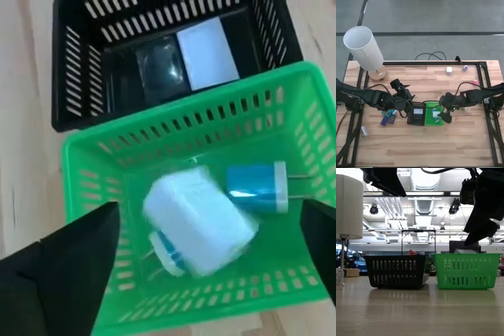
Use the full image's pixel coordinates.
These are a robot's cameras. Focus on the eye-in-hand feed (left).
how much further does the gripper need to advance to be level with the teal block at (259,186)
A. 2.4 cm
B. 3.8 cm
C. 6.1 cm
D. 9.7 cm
C. 6.1 cm
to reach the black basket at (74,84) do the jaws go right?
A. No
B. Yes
A. No
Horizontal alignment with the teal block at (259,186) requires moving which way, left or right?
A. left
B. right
B. right
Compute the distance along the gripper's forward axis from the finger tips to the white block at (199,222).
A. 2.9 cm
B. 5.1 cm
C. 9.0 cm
B. 5.1 cm
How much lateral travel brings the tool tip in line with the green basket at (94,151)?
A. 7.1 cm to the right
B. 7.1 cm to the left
B. 7.1 cm to the left
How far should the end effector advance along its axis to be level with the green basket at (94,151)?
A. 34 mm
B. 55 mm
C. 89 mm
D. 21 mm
C. 89 mm
